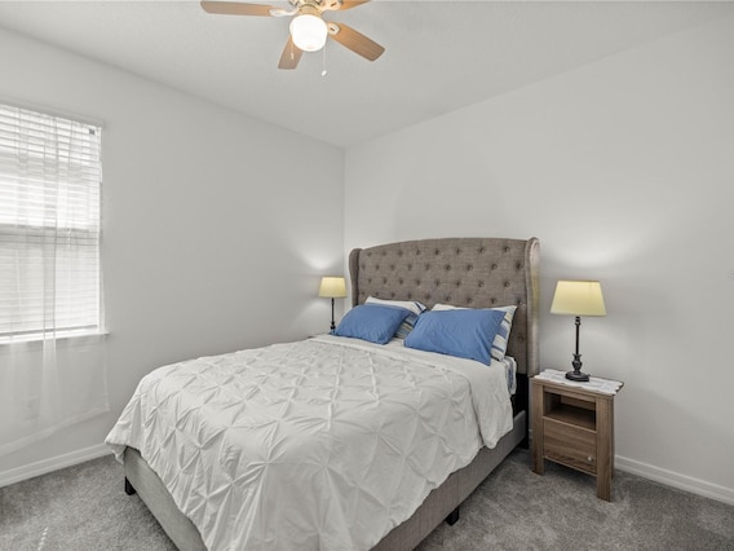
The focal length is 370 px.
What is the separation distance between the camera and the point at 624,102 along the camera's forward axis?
2.42 m

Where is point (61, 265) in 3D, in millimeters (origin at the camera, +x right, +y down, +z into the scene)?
(-1983, -63, 2336)

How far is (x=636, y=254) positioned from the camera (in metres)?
2.37

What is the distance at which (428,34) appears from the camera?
224cm

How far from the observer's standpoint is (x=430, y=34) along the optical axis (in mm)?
2238

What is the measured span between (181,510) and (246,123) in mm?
3046

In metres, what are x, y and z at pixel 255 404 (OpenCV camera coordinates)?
(-0.47, 0.54, 1.54)

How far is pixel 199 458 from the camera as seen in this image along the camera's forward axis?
4.54 ft

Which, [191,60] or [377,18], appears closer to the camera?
[377,18]

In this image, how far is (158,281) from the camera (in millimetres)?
2797

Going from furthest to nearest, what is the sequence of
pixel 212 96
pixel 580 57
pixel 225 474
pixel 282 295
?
pixel 282 295 → pixel 212 96 → pixel 580 57 → pixel 225 474

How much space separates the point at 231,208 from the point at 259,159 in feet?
1.89

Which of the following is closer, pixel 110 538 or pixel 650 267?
pixel 110 538

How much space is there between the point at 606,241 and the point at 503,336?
941 millimetres

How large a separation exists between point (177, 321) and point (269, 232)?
1.17 metres

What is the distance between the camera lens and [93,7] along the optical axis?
1.99 metres

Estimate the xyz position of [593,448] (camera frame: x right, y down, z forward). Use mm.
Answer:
(1284, 978, 2096)

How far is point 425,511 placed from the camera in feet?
5.26

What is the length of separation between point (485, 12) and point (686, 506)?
2917 millimetres

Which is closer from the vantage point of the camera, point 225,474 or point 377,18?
point 225,474

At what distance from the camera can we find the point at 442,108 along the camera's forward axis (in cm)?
321

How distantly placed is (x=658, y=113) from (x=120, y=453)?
3740 mm

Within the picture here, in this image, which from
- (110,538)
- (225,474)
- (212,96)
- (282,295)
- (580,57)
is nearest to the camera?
(225,474)
